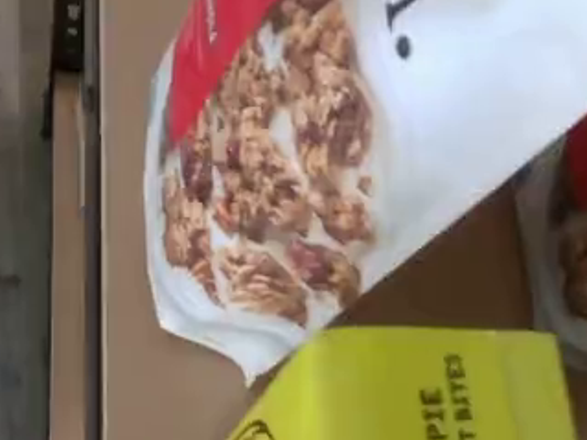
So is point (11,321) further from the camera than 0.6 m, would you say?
yes

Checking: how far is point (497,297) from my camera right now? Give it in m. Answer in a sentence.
Seen from the camera, point (497,297) lies at a depth of 0.383 m.

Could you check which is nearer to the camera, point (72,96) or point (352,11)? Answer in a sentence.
Checking point (72,96) against point (352,11), the one with less depth is point (352,11).

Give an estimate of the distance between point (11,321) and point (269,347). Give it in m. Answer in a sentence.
The estimated distance from point (269,347) to point (11,321) is 0.830 m.

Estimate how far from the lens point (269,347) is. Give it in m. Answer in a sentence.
Point (269,347) is at a depth of 0.327 m.

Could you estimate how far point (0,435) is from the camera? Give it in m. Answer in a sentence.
From the lens, point (0,435) is about 1.046 m away.

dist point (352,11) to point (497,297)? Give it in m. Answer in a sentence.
A string stretched from point (352,11) to point (497,297) would measure 0.165 m.

